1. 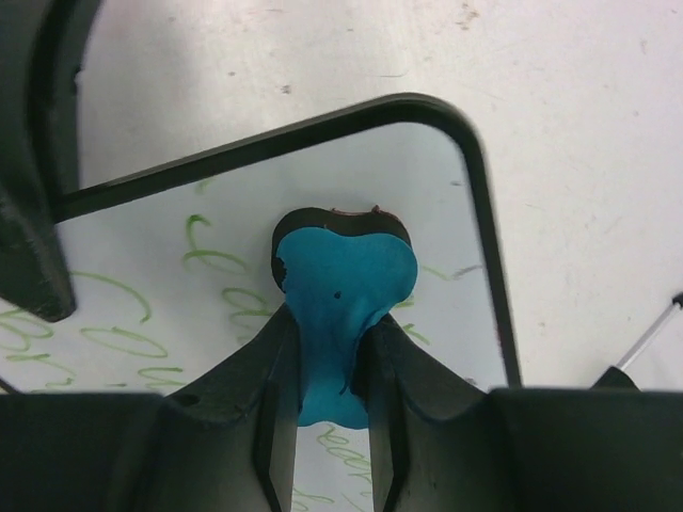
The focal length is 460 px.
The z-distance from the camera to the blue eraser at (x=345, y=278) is 120 millimetres.
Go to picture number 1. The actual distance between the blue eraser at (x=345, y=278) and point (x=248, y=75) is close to 185 millimetres.
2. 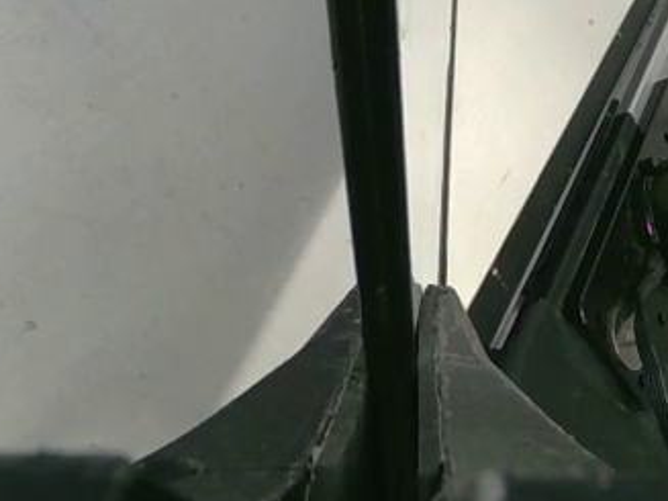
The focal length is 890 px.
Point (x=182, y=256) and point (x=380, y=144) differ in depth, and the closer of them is point (x=380, y=144).
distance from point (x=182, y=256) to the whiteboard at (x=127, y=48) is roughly 61 millimetres
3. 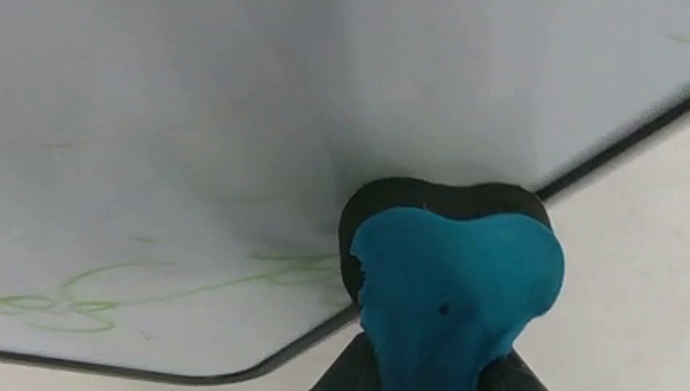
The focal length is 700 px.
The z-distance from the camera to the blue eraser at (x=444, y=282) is 112 millimetres.
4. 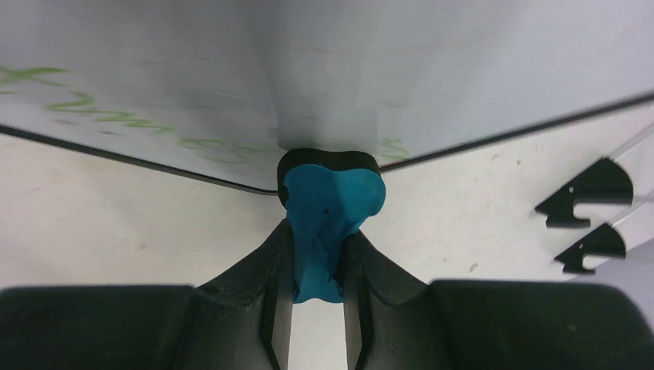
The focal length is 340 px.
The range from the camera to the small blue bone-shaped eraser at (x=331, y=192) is 114 millimetres.
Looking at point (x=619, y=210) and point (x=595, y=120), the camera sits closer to point (x=595, y=120).
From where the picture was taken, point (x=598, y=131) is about 255 millimetres away.
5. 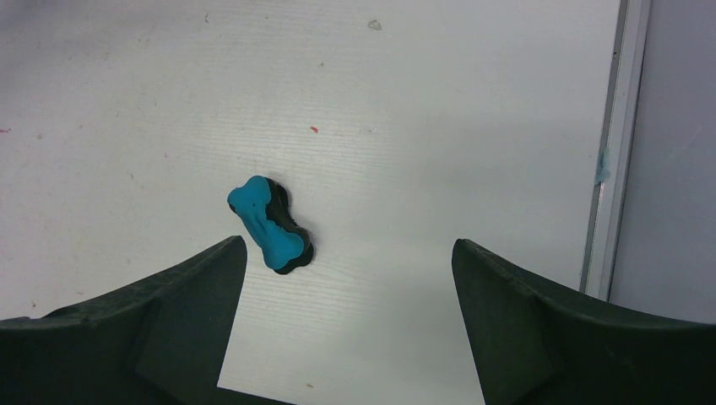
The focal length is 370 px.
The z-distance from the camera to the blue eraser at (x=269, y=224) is 280 millimetres.
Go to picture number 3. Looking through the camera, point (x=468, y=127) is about 198 millimetres away.
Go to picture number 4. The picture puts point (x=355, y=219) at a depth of 121 millimetres.
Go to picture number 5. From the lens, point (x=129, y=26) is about 326 millimetres away.
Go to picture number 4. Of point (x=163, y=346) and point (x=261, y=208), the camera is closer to point (x=163, y=346).
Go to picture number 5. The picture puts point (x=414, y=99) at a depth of 290 millimetres.
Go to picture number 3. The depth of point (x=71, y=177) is 181 millimetres.
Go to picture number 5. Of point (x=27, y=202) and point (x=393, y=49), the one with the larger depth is point (x=27, y=202).
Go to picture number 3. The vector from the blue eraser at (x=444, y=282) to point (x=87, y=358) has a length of 127 millimetres.
